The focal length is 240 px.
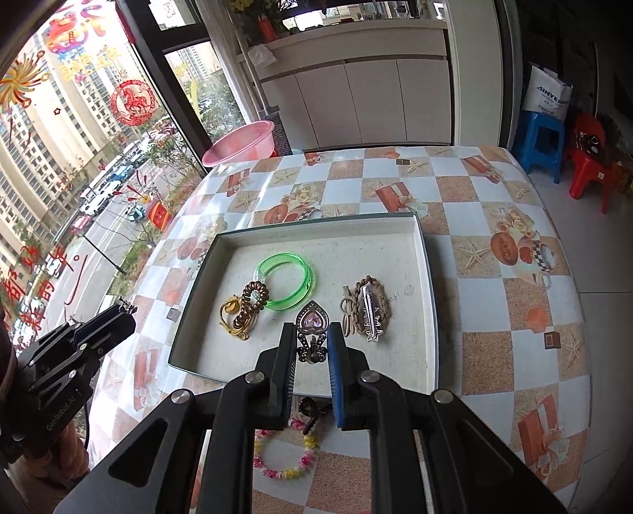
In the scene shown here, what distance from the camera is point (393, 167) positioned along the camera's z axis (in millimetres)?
390

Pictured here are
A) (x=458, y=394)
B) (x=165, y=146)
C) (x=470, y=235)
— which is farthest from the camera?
(x=165, y=146)

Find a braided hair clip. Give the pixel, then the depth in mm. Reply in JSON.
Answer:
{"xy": [368, 308], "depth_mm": 243}

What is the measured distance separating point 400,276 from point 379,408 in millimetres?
225

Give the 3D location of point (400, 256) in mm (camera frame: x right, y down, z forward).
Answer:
(111, -17, 282)

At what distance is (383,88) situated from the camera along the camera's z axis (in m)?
1.024

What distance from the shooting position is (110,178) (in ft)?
2.226

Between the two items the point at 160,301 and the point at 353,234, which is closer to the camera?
the point at 353,234

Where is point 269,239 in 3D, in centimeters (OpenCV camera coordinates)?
(-5.9, -4.6, 35.2)

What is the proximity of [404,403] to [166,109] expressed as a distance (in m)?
1.374

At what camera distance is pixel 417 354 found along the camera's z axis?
0.696 ft

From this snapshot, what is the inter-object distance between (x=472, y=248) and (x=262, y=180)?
0.410m

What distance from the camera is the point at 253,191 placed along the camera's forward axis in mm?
465

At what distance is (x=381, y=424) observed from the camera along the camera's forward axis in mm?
54

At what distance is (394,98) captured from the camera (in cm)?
105.8

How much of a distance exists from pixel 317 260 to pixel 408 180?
21.2cm

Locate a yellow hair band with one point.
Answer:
(230, 316)

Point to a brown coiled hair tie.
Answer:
[247, 307]

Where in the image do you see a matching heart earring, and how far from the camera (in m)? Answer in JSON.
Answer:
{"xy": [313, 328], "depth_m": 0.125}

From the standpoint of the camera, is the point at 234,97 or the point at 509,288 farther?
the point at 234,97

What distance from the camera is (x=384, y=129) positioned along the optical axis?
1.255 meters

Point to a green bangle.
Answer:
[287,281]

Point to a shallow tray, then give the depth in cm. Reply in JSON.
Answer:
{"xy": [425, 277], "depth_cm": 23.8}
